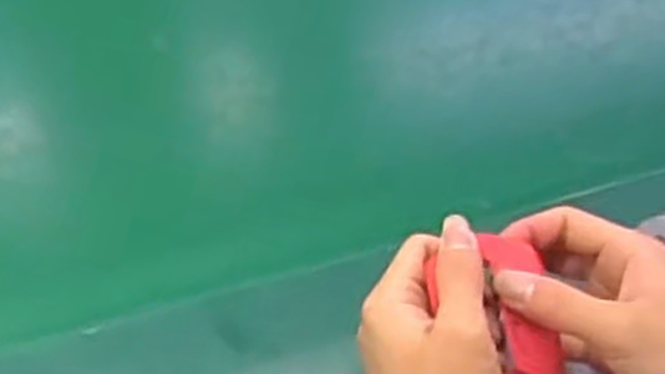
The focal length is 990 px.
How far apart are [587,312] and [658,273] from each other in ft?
0.122

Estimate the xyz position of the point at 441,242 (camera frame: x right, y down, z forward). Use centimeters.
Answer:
(4.9, 2.5, 45.2)

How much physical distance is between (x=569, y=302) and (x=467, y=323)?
0.156 feet

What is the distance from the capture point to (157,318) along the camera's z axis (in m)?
0.525

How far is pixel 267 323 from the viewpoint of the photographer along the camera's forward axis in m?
0.526

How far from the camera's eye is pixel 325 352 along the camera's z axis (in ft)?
1.677

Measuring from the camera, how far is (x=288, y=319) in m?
0.529

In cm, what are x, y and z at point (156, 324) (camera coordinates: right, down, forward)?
(-9.3, 7.3, 52.3)

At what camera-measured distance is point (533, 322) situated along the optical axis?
449mm

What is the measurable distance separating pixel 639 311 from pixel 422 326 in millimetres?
92

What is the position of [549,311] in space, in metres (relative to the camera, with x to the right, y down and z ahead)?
(0.096, 0.055, 0.440)

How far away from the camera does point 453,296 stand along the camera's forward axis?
0.435m

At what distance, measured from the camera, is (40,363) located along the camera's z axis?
49.8 cm

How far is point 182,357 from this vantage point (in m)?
0.511

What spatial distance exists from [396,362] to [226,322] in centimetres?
12.5

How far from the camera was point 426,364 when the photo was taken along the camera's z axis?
1.399 feet
